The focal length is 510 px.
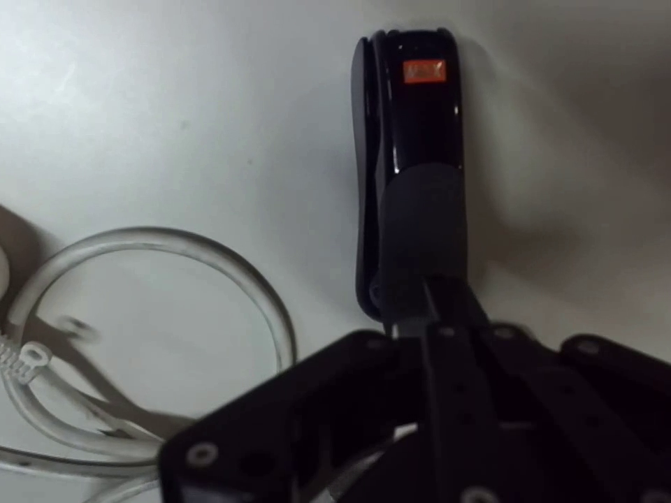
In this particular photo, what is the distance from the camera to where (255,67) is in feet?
0.700

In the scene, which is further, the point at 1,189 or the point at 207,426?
the point at 1,189

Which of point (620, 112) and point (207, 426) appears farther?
point (620, 112)

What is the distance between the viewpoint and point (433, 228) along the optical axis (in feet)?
0.595

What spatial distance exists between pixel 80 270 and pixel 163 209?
0.048 meters

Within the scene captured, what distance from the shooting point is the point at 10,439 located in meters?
0.262

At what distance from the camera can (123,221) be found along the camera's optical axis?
231mm

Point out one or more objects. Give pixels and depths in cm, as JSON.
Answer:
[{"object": "stapler", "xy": [423, 126], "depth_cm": 17.6}]

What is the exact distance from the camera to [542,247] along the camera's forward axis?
25.8 cm

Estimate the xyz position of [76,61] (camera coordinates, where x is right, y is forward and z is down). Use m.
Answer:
(-0.102, 0.206, -0.075)

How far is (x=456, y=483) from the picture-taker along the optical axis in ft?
0.234

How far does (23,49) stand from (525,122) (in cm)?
21.1

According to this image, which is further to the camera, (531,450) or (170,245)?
(170,245)

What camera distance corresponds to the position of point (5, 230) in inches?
8.93

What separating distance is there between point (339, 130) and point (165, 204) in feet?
0.273

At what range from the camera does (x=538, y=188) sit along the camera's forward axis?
246 mm

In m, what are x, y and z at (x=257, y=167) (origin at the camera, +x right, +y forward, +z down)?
(-0.034, 0.228, -0.037)

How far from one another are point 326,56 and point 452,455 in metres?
0.179
